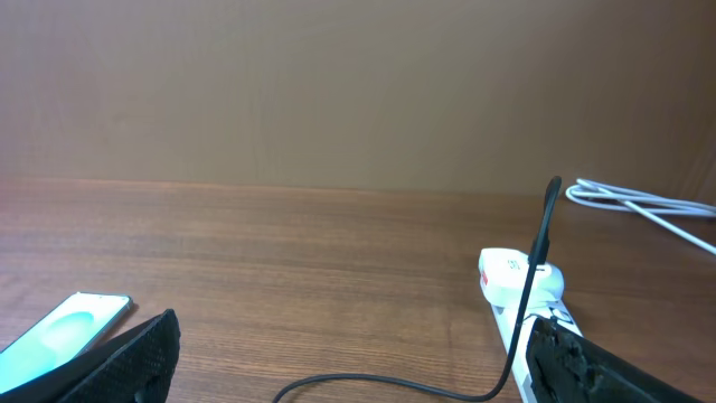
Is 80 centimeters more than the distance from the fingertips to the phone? yep
